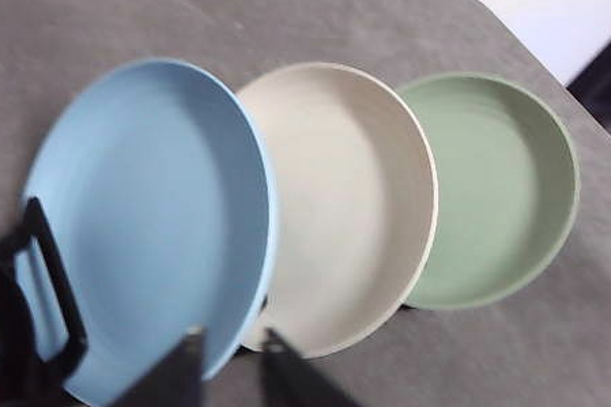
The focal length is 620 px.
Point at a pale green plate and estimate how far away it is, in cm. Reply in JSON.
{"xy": [505, 162], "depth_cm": 51.0}
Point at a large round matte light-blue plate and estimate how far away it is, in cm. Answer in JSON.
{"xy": [151, 174], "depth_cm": 37.7}
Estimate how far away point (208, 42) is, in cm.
69.1
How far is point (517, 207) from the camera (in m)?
0.49
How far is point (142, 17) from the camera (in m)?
0.67
